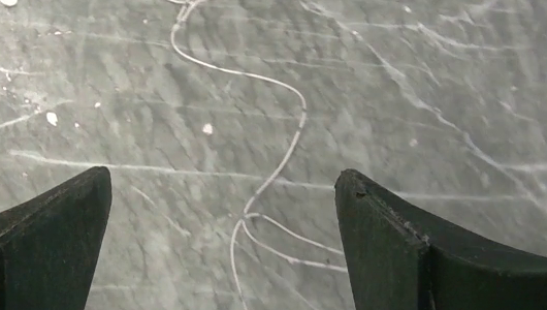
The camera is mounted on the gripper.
Find out if point (475, 20) is farther than 69 cm from the camera
Yes or no?
no
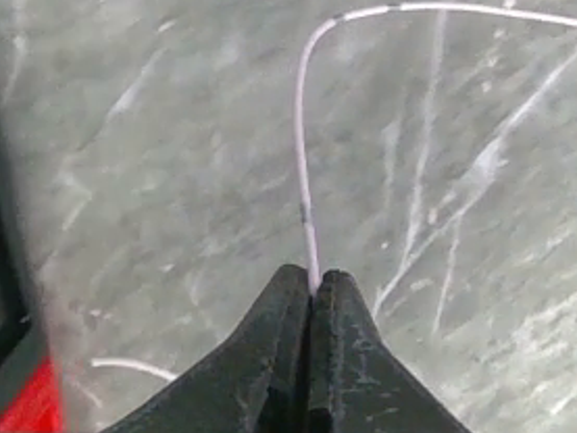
Find out if point (434, 115) is farther than 10 cm from the camera
Yes or no?
yes
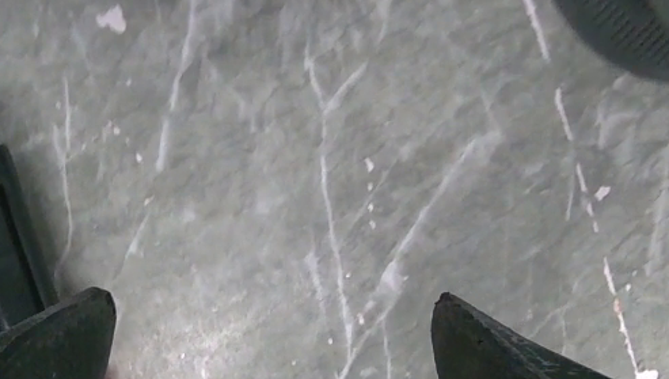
Find out if point (506, 182) is farther than 60 cm from the camera
Yes or no?
no
